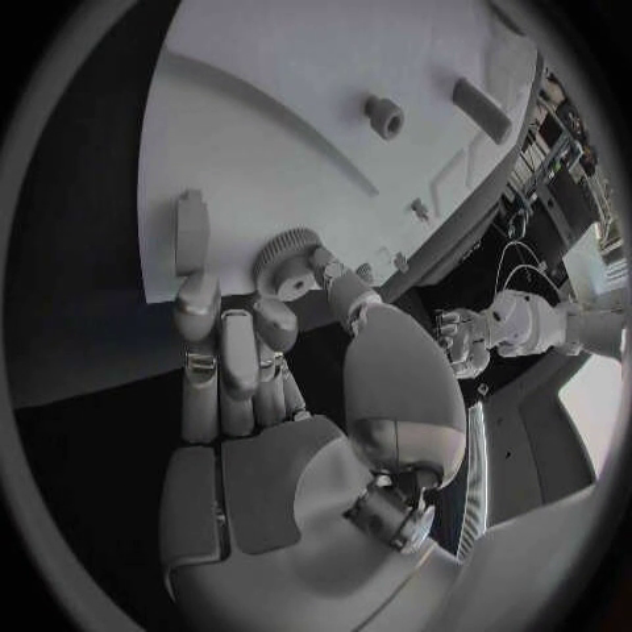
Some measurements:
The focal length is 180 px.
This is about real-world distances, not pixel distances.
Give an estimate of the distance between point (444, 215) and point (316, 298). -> approx. 24.1 cm
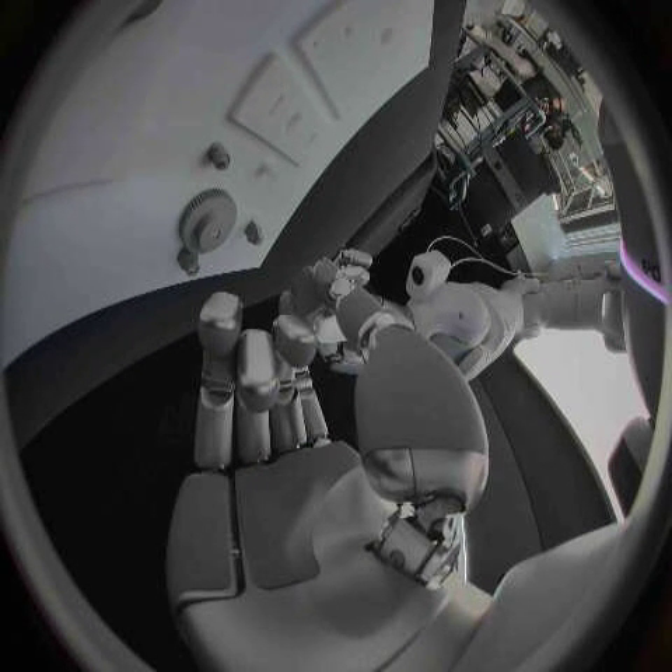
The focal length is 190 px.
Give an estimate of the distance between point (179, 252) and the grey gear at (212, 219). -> approx. 5.1 cm
